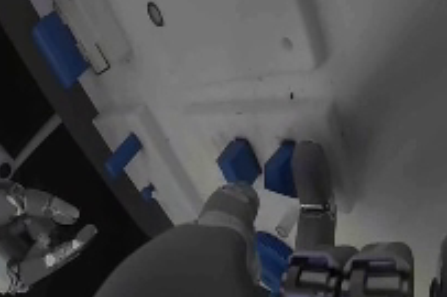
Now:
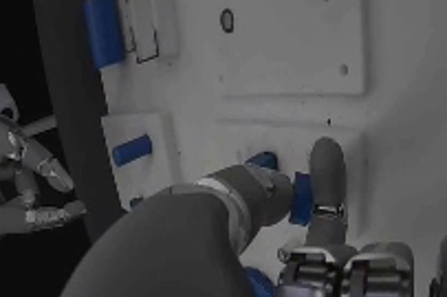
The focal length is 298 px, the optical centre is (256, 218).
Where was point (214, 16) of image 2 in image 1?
[143, 11]
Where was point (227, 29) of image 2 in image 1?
[158, 23]
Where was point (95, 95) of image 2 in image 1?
[80, 103]
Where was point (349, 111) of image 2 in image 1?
[309, 82]
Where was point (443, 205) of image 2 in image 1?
[442, 176]
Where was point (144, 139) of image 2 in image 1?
[132, 138]
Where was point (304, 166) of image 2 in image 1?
[276, 146]
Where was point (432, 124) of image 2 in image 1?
[413, 86]
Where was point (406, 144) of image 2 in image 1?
[385, 111]
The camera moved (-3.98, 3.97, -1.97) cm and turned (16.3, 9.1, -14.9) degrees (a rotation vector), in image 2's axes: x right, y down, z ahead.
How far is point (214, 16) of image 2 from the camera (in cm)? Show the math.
Same point in image 1: (143, 11)
Lens distortion: too large to triangulate
Estimated depth ≈ 17.6 cm
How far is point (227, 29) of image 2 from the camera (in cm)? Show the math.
Same point in image 1: (158, 23)
Lens distortion: too large to triangulate
Estimated depth ≈ 17.3 cm
